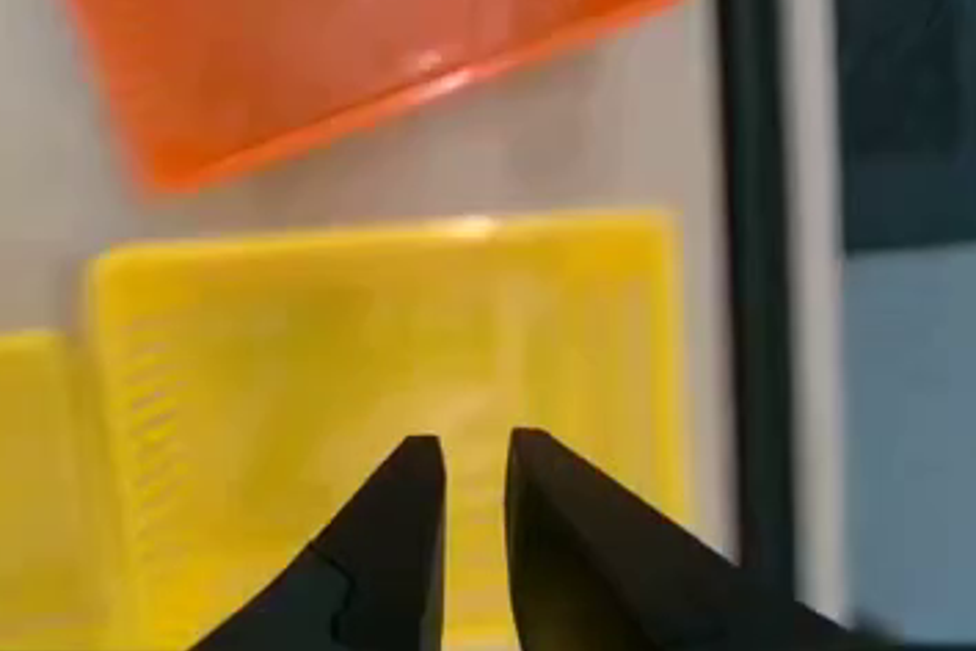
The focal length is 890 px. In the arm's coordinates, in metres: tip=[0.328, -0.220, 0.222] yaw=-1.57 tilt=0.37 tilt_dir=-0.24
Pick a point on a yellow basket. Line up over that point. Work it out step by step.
Yellow basket: pixel (376, 409)
Going straight down, the gripper lands at: (366, 369)
Error right in the image: about 0.003 m
Error up in the image: about -0.015 m
Image right, in the arm's axes = (cos(yaw), sin(yaw)) = (cos(-1.57), sin(-1.57)) = (0.001, -1.000)
Image up, in the arm's axes = (-sin(yaw), cos(yaw)) = (1.000, 0.001)
Move = error right * image right + error up * image up = 0.003 * (0.001, -1.000) + (-0.015) * (1.000, 0.001) = (-0.015, -0.003) m
New position = tip + move = (0.328, -0.220) + (-0.015, -0.003) = (0.313, -0.223) m
Distance to move = sqrt((-0.015)^2 + (-0.003)^2) = 0.015 m
Already lined up (within 0.02 m)? 0.015 < 0.02, so yes
